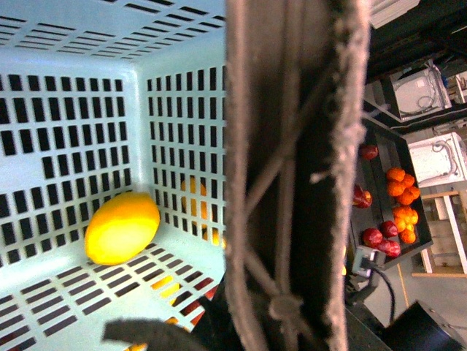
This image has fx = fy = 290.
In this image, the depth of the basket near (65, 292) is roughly 26.8 cm.
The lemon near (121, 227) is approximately 8.5 cm in width.
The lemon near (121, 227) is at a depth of 29.0 cm.
